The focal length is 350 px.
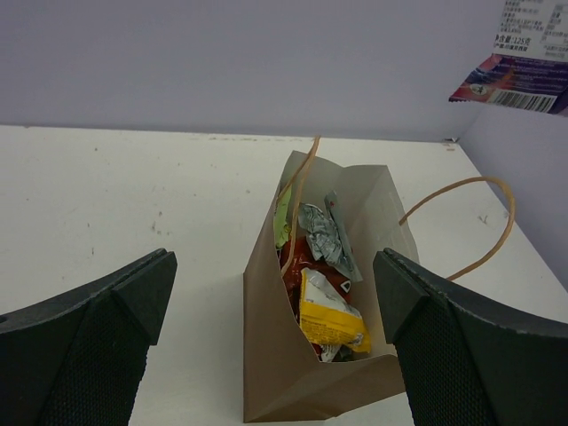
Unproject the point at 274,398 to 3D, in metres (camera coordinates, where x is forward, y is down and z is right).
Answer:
(0.321, 0.171, -0.014)

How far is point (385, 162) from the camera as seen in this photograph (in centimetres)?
81.9

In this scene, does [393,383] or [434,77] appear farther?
[434,77]

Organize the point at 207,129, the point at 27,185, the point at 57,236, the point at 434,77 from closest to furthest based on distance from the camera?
the point at 57,236
the point at 27,185
the point at 207,129
the point at 434,77

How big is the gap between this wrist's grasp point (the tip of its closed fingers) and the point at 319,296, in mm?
191

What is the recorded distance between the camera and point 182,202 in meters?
0.600

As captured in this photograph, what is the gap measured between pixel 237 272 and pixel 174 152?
0.918ft

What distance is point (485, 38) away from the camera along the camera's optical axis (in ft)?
2.385

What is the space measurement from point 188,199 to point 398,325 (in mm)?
534

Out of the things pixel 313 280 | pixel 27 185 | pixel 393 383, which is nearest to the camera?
pixel 393 383

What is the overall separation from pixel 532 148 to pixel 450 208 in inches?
10.22

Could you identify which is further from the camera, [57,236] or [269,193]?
[269,193]

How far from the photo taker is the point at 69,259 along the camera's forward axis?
490 mm

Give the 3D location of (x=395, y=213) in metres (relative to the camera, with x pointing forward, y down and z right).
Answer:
(0.350, -0.002, 0.107)

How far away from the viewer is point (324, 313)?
0.328 meters

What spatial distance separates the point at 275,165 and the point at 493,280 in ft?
1.617

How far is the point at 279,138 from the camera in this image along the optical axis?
0.773 m

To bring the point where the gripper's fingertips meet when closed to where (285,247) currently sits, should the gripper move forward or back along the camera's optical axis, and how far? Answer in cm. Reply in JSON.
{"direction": "forward", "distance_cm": 21.3}

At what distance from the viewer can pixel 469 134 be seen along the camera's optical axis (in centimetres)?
97.7

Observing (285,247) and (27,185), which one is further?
(27,185)

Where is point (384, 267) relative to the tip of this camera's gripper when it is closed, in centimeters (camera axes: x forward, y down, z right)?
(-0.6, -0.3, 4.7)

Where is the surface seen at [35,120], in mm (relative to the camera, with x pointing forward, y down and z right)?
(606, -169, -450)

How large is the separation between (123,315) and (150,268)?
0.024 metres

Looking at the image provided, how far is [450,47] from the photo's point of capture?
0.721m

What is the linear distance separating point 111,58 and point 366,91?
0.502 meters

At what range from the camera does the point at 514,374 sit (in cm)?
6.3

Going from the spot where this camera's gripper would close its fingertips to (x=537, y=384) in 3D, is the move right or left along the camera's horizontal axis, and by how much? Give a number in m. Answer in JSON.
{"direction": "right", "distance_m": 0.051}
